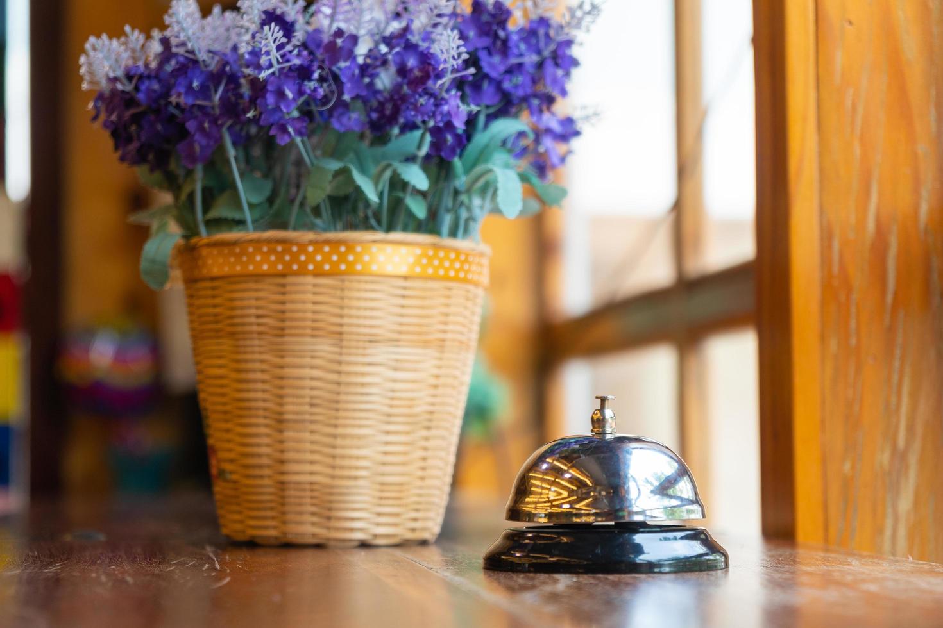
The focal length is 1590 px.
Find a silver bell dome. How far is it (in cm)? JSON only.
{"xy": [605, 480], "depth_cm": 57.7}
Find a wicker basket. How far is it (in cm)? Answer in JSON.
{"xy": [333, 379], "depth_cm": 69.3}
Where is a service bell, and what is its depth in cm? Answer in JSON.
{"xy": [605, 509], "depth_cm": 57.4}
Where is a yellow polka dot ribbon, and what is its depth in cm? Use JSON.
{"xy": [336, 262], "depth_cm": 68.8}
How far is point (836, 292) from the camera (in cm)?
70.4
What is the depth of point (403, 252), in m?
0.696
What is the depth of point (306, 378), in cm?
69.2
